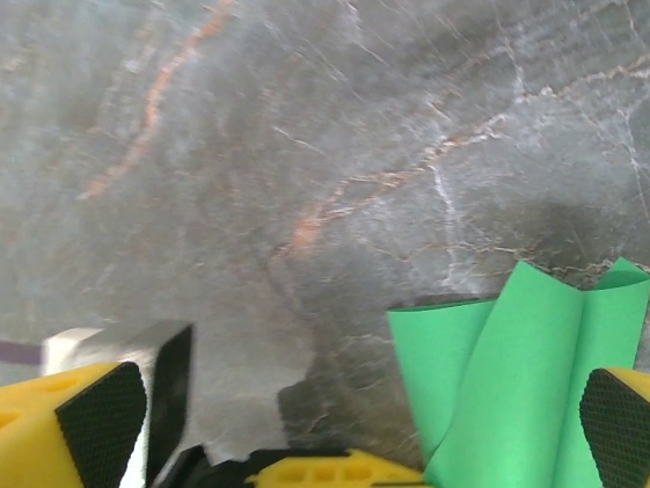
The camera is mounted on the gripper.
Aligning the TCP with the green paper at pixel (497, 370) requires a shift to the right.
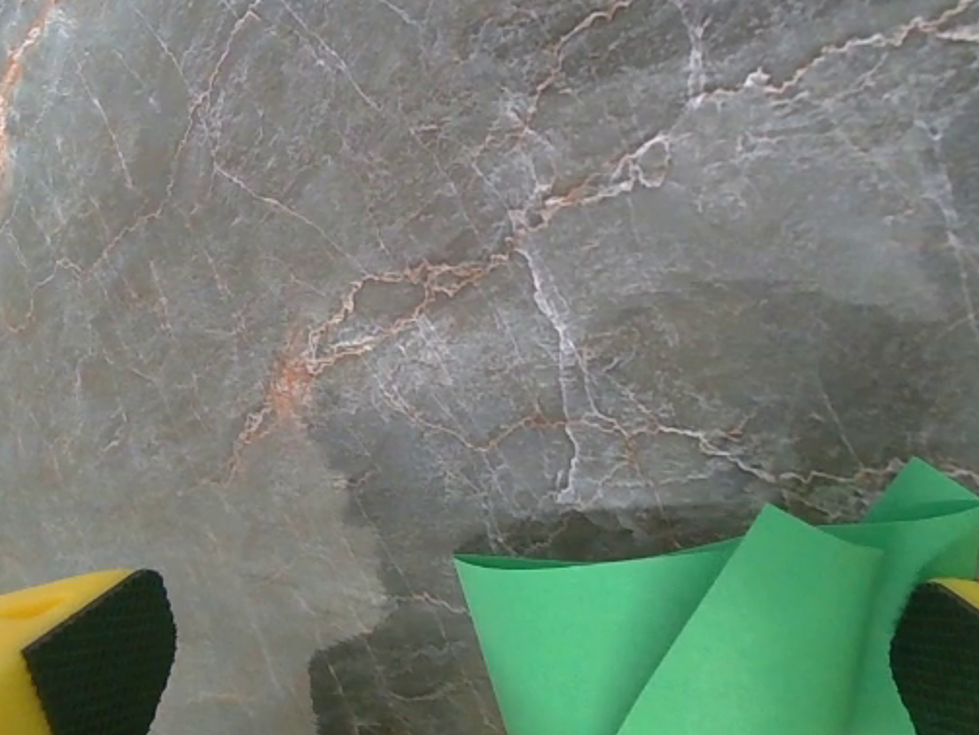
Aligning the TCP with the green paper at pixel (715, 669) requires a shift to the right.
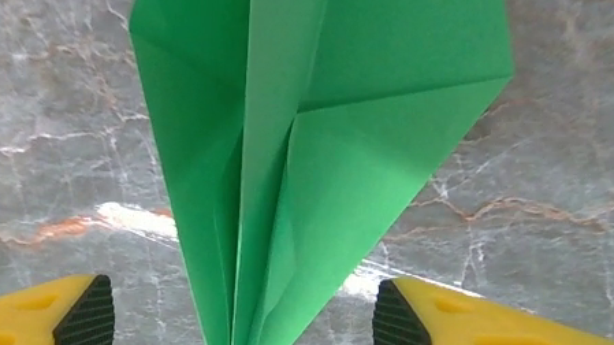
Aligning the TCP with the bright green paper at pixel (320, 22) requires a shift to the right.
